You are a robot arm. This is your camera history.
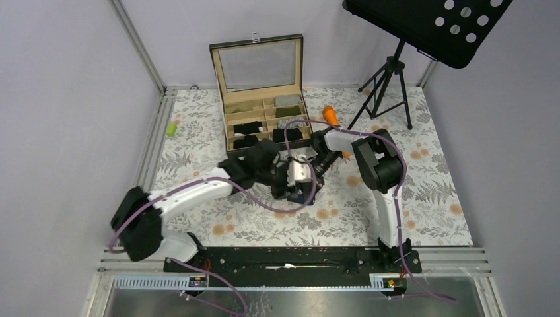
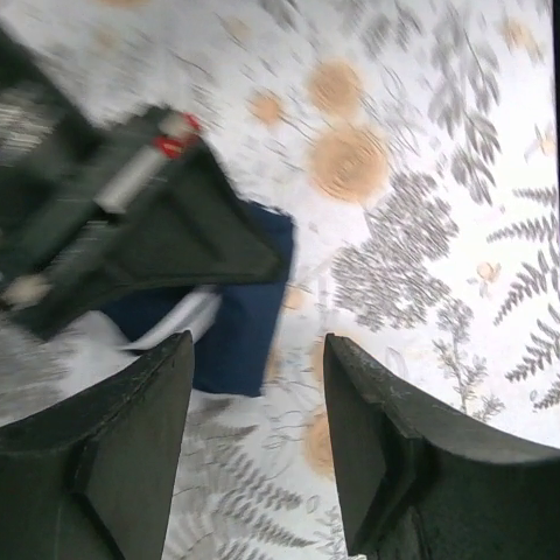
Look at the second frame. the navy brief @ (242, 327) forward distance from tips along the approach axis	7.0 cm
